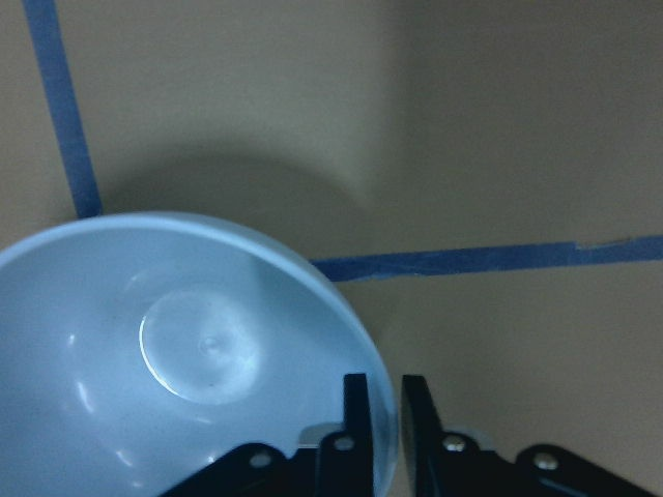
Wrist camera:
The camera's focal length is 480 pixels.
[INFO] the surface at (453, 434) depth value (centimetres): 11.8
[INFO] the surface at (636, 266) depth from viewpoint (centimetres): 17.8
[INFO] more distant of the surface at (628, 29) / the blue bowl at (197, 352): blue bowl at (197, 352)
